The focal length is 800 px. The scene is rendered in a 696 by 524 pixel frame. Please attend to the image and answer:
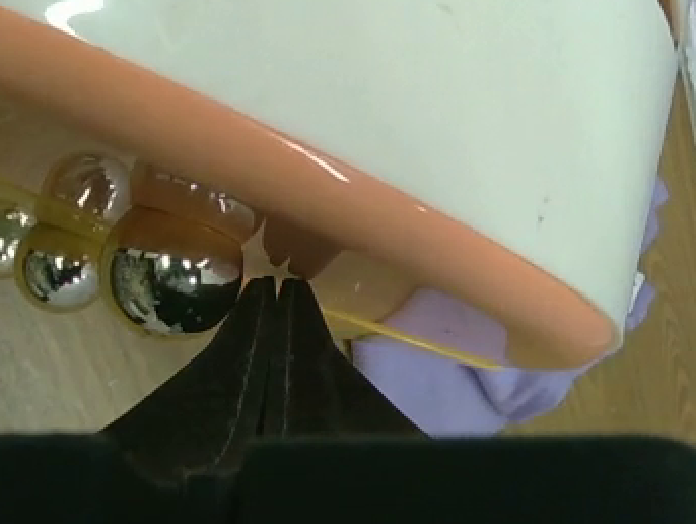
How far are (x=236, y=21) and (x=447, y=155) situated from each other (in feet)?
0.104

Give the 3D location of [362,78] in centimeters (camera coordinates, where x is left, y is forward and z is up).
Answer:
(-0.2, 9.1, 2.1)

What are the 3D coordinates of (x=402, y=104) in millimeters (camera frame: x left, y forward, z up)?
(-7, 95, 19)

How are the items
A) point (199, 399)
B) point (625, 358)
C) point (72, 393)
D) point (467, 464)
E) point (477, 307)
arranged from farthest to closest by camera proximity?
point (625, 358) > point (72, 393) > point (477, 307) > point (199, 399) > point (467, 464)

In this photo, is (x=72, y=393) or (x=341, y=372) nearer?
(x=341, y=372)

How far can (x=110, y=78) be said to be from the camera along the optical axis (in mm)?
79

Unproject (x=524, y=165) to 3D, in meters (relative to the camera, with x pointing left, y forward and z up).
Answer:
(-0.024, 0.108, 0.013)

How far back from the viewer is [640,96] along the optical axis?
129 mm

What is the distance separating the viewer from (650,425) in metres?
0.532

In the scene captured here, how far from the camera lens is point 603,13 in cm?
11.6

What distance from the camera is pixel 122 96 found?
80 millimetres

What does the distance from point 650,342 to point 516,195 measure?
45.7cm

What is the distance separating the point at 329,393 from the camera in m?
0.093

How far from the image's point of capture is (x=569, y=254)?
117 mm

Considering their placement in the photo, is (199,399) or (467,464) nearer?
(467,464)

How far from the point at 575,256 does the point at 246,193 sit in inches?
2.09

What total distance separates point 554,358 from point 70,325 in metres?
0.240

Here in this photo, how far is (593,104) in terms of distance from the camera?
11.8 cm

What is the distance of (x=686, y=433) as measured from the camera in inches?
21.82

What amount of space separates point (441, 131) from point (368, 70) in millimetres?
13

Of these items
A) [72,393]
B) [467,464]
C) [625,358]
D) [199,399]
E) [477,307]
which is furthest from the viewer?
[625,358]

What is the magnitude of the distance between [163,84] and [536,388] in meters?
0.361

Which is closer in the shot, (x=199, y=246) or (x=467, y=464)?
(x=467, y=464)
